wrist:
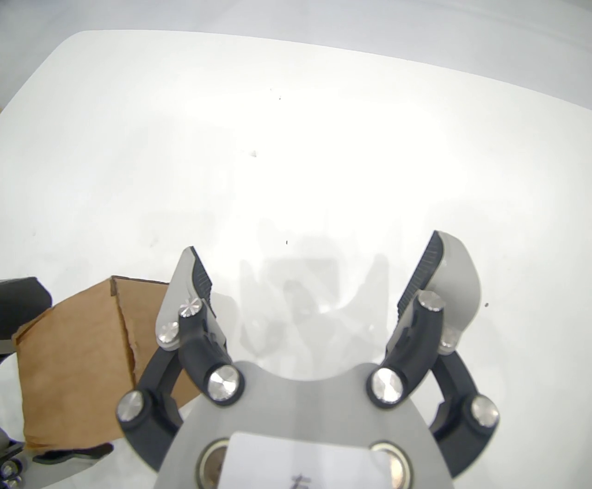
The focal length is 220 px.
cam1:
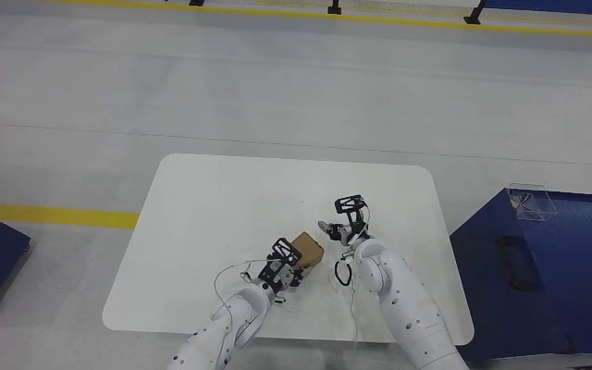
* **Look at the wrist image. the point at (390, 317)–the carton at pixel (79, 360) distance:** 20.7 cm.
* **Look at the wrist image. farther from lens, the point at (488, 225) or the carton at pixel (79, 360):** The point at (488, 225).
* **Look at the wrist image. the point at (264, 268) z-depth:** 20.1 cm.
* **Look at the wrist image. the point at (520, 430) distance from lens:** 14.8 cm.
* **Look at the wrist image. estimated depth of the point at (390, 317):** 18.0 cm.
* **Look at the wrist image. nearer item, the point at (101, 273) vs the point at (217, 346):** The point at (217, 346).
